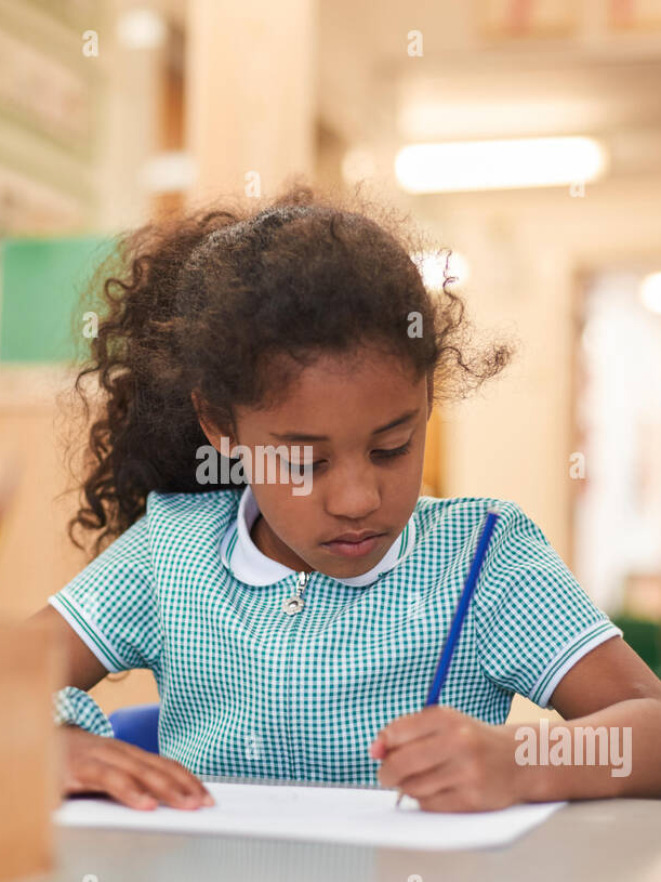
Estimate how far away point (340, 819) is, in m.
0.725
